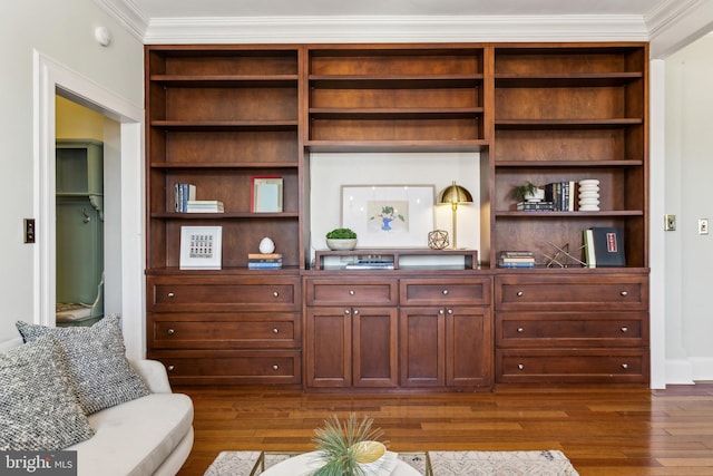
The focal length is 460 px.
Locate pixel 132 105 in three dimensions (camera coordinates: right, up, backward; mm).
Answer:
(-1623, 959, -3357)

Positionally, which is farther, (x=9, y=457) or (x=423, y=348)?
(x=423, y=348)

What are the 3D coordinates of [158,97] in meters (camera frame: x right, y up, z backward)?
(-1.58, 1.12, -3.71)

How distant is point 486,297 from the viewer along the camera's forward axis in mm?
3414

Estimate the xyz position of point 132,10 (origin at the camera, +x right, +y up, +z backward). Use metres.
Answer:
(-1.56, 1.58, -3.23)

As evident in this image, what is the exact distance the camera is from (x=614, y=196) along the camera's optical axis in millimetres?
3826

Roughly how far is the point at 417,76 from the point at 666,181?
217cm

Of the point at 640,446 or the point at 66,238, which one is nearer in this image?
the point at 640,446

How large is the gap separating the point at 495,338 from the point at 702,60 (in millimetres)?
2835

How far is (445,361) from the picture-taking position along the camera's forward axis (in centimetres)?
340

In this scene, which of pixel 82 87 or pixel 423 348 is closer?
pixel 82 87

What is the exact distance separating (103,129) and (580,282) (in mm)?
4002

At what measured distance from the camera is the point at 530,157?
3826 mm

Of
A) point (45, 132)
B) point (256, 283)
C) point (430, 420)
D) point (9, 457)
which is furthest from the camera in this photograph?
point (256, 283)

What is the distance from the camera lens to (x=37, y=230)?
236 centimetres

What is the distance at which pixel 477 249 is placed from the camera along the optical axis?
387 cm

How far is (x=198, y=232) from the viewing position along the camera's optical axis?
12.4 feet

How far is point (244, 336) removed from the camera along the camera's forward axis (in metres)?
3.48

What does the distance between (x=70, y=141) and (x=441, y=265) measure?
3.19 metres

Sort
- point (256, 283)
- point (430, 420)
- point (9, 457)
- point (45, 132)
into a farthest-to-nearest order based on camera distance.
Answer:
point (256, 283) → point (430, 420) → point (45, 132) → point (9, 457)

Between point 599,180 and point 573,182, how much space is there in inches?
12.8

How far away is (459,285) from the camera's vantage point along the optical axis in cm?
342

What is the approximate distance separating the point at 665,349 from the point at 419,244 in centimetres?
210
